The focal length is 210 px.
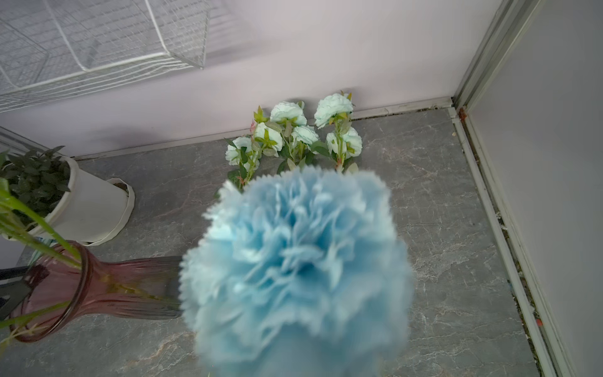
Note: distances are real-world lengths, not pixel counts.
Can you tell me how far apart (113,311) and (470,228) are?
55.2 centimetres

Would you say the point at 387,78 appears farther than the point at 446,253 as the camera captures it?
Yes

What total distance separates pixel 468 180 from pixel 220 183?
0.521 m

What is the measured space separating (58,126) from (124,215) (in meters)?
0.310

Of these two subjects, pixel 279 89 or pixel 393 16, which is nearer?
pixel 393 16

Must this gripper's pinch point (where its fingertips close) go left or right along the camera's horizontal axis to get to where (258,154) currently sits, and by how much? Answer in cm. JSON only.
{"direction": "left", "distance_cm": 9.7}

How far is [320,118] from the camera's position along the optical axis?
411mm

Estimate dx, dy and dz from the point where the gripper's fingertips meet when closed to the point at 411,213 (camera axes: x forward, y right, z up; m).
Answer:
(0.297, 0.203, 0.001)

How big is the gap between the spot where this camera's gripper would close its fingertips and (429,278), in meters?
0.342

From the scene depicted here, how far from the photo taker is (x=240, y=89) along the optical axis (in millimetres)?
473

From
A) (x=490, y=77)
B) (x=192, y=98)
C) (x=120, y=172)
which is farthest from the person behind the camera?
(x=120, y=172)

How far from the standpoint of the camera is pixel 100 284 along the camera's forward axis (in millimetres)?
258

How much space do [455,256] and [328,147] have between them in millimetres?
288

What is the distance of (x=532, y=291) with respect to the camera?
13.67 inches

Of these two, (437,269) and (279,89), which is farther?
(279,89)

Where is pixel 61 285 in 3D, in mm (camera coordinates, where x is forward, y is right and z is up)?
(241, -276, -108)

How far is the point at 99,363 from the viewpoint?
41.2cm

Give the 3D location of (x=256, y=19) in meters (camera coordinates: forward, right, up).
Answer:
(0.356, -0.078, 0.259)

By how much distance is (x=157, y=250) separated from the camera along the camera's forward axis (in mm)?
477

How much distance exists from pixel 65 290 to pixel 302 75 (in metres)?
0.471

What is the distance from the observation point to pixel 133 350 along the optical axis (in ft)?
1.333

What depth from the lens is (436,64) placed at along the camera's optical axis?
42.8 cm

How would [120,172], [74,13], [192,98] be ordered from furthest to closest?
[120,172], [192,98], [74,13]

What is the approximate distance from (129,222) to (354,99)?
0.618m

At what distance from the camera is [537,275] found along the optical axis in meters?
0.349

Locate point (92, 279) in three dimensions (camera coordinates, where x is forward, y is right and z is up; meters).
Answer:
(0.251, -0.250, -0.105)

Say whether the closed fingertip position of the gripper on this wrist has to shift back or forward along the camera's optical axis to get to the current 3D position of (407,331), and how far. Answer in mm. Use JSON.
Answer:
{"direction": "forward", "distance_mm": 233}
